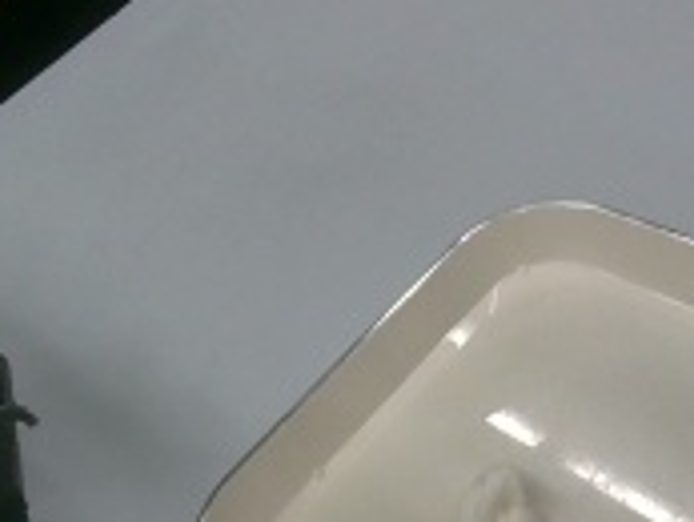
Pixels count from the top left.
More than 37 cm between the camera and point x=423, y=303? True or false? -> false
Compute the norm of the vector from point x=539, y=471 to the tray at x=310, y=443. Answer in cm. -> I'd say 6.1 cm.
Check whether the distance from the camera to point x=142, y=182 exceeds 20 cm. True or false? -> true
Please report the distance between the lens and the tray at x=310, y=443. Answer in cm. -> 23.2 cm or so.
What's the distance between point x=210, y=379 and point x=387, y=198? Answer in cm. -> roughly 8.8 cm
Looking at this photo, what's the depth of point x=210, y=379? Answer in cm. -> I'd estimate 27.6 cm.
